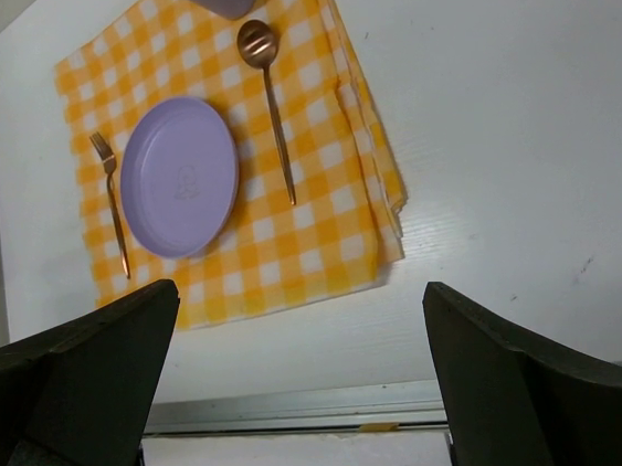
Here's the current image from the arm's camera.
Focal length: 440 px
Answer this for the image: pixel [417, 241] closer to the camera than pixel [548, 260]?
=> Nope
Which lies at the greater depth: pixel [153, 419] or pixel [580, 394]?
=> Pixel [153, 419]
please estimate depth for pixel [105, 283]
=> ~614 millimetres
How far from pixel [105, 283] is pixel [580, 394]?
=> ~647 millimetres
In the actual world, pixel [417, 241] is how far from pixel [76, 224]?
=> ~534 millimetres
